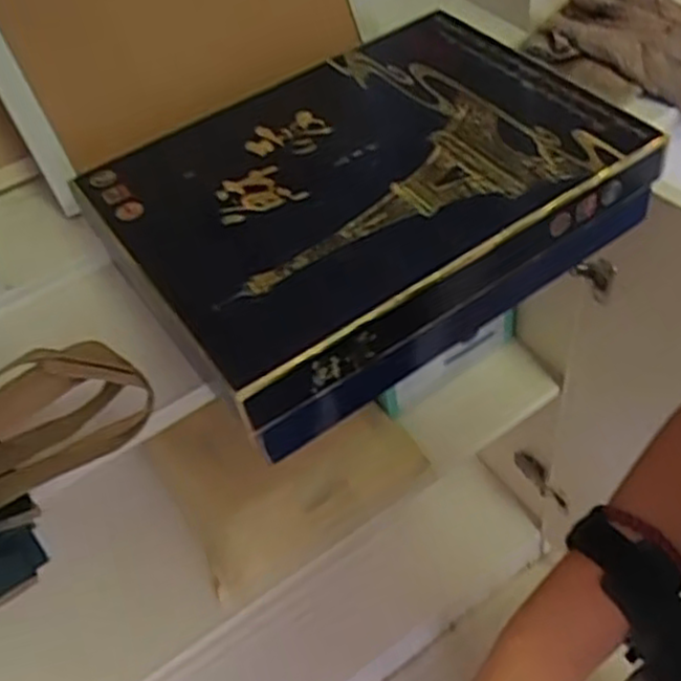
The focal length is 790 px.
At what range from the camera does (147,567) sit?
2.766ft

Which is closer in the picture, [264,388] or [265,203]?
[264,388]

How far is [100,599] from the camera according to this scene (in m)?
0.83

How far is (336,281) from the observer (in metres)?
0.53

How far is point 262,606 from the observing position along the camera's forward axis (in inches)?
35.24

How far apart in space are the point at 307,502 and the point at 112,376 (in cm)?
45.9

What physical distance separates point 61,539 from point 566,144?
0.60m

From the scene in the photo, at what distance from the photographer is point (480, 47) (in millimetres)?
658

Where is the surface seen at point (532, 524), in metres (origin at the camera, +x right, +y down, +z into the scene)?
(0.327, 0.312, 1.338)

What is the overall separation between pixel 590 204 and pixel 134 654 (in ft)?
2.12

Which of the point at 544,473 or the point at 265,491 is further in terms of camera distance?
the point at 544,473

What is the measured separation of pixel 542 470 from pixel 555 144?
2.480 feet

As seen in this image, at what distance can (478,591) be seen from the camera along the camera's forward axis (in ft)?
4.45

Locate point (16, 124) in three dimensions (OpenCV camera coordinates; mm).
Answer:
(-285, -191, 708)

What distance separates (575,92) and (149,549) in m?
0.61

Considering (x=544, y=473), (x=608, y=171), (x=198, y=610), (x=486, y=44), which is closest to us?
(x=608, y=171)

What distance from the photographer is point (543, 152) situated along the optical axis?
56.3cm

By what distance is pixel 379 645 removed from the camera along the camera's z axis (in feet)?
4.22

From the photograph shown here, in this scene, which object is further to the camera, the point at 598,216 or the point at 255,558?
the point at 255,558

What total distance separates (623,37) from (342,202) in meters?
0.34

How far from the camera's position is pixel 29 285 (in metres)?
0.67

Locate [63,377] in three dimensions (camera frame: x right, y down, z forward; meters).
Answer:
(-0.165, 0.022, 0.483)

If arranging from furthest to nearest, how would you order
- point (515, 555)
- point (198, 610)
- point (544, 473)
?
point (515, 555)
point (544, 473)
point (198, 610)
